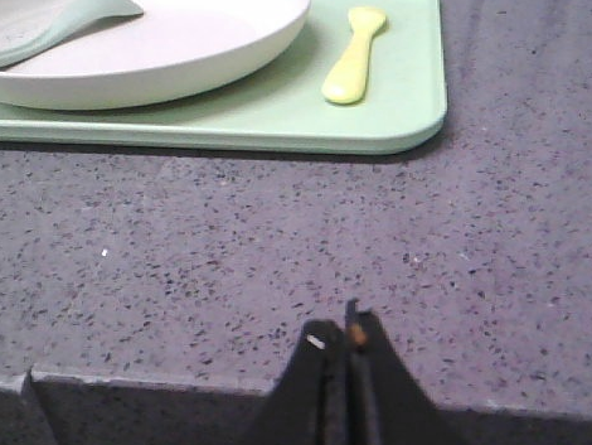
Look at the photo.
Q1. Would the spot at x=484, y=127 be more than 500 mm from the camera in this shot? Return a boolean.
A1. False

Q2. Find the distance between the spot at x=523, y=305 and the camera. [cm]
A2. 20.2 cm.

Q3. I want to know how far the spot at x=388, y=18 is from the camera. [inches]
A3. 17.2 in.

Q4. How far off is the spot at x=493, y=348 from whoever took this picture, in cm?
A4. 18.8 cm.

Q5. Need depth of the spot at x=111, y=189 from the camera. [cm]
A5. 27.4 cm.

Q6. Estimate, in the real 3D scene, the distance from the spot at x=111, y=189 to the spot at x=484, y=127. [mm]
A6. 178 mm.

